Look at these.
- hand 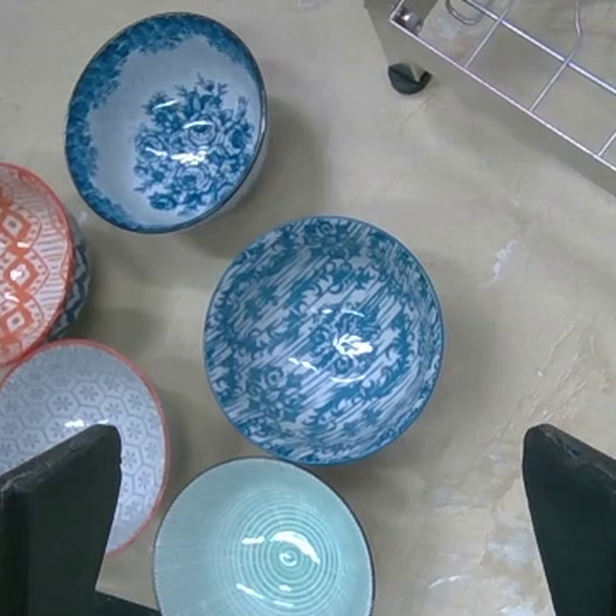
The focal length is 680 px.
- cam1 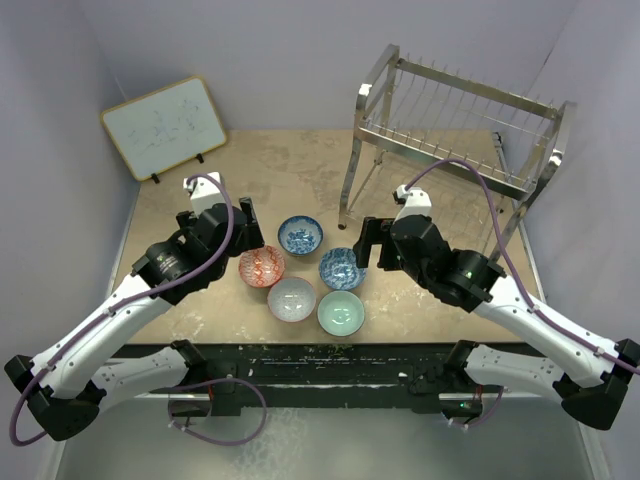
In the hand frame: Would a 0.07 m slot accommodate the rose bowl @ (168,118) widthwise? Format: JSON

{"value": false}

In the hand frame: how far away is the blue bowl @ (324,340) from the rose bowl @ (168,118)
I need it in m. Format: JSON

{"value_m": 0.164}

